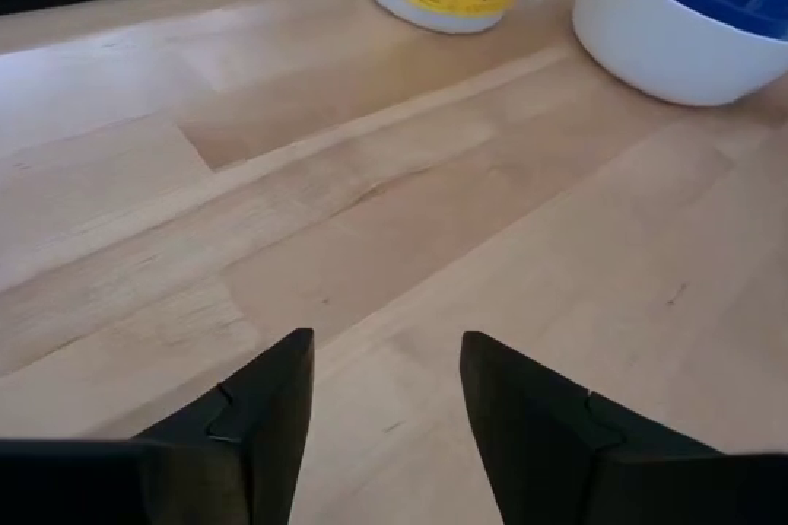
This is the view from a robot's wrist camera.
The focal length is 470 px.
Input: How do I get my jaws over to the white bowl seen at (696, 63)? Need all three directions.
Output: Shift 0.208 m to the right, 0.075 m up and 0.219 m forward.
